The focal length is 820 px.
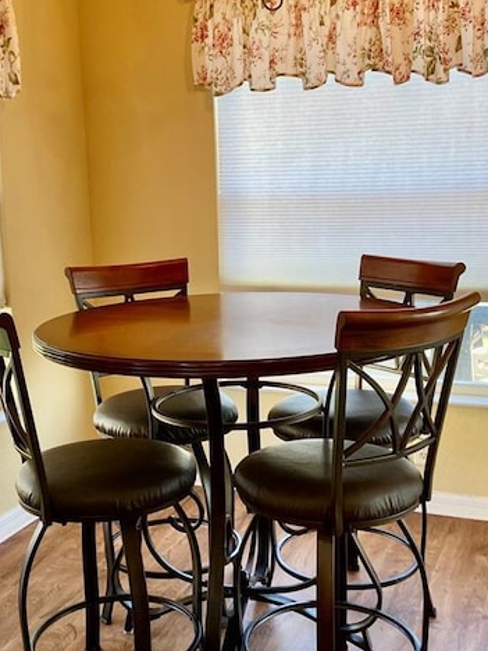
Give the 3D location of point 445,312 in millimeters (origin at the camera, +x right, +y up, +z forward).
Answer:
(436, 29, 1809)

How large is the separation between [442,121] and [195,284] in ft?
4.16

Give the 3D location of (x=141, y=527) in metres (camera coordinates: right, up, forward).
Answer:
(-0.33, -0.65, 2.66)

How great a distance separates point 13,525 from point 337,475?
1.92 meters

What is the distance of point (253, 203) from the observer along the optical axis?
3.57 m

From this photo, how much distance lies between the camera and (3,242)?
10.6ft

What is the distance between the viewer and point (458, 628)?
8.45 feet

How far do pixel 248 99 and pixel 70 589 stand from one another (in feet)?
6.83

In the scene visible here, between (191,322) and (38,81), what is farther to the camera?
(38,81)

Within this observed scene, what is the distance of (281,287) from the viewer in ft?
11.8

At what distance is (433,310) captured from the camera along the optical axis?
1773 mm

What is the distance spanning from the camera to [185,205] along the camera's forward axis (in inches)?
144

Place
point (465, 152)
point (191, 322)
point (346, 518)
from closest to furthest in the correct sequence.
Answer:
point (346, 518)
point (191, 322)
point (465, 152)

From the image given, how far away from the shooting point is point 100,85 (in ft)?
12.1

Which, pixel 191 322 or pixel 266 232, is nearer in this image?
pixel 191 322

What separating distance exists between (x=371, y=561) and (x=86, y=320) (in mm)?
1417

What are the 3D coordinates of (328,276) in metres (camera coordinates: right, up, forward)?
(0.36, 0.21, 3.49)

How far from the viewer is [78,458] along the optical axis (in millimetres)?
2126

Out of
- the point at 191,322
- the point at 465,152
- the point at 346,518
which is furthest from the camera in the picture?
the point at 465,152

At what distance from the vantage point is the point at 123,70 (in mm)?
3651

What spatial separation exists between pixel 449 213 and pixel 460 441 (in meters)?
0.92

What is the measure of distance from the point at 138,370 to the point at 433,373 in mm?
701

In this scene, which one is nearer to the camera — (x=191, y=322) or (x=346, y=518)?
(x=346, y=518)
